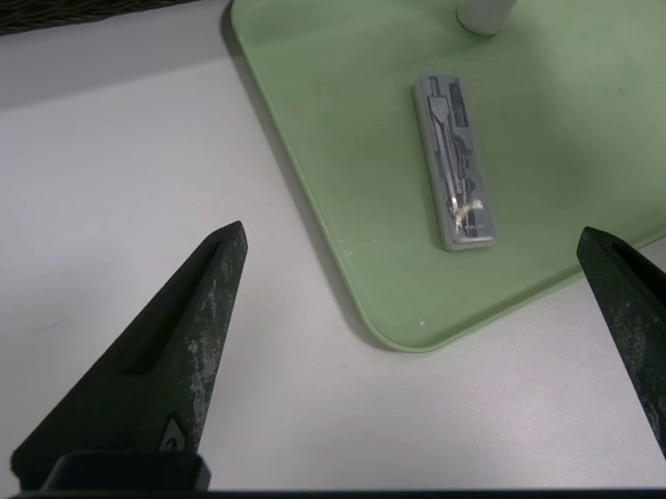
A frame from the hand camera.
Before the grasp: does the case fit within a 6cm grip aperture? yes
